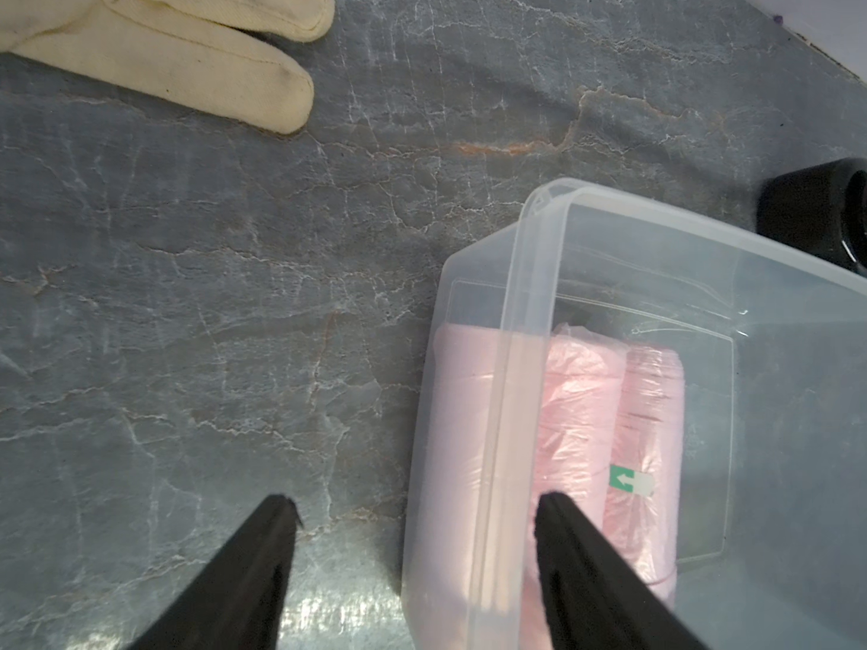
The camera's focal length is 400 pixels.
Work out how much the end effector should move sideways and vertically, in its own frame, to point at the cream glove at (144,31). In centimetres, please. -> Shift 10.3 centimetres to the left and 10.2 centimetres up.
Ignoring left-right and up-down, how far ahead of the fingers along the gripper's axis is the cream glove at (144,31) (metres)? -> Approximately 0.120 metres.
